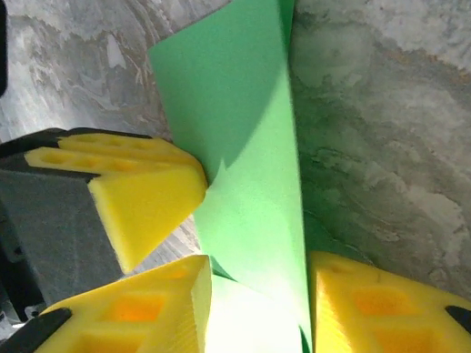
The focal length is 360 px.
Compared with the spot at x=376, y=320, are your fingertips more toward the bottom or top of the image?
Top.
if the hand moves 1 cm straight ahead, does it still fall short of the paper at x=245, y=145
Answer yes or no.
Yes.
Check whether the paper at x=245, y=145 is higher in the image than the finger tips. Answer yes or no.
Yes.
